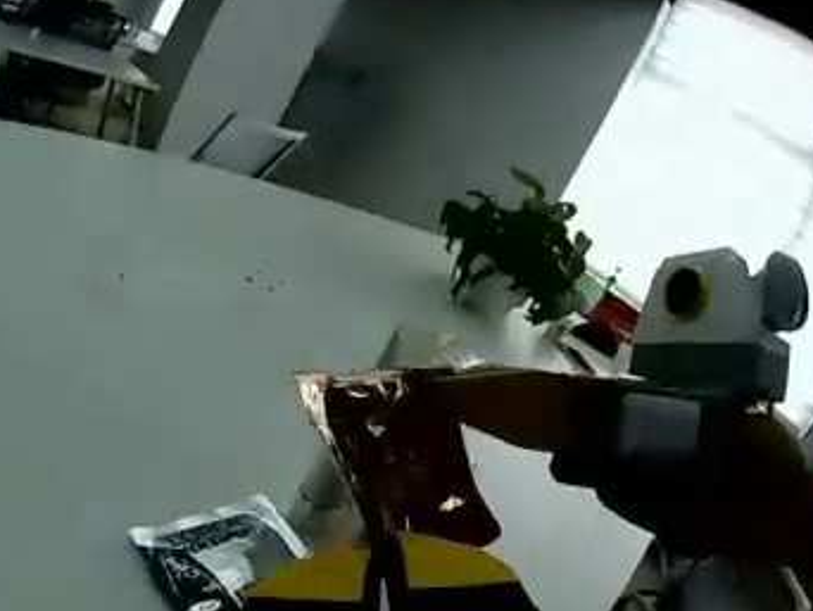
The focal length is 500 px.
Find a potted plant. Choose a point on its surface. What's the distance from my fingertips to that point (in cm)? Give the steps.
Where the fingertips would meet: pixel (353, 502), depth ~ 12.4 cm
Potted plant: pixel (524, 250), depth ~ 103.7 cm
Forward = object depth - fingertip depth = 103.7 - 12.4 = 91.3 cm
Right of the fingertips ~ 34.9 cm
Down from the fingertips ~ -17.5 cm
Straight-line distance = sqrt(forward**2 + right**2 + down**2) = sqrt(91.3**2 + 34.9**2 + (-17.5)**2) = 99.3 cm
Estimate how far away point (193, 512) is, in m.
0.32
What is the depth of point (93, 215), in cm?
64.4
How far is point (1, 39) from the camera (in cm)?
160.9
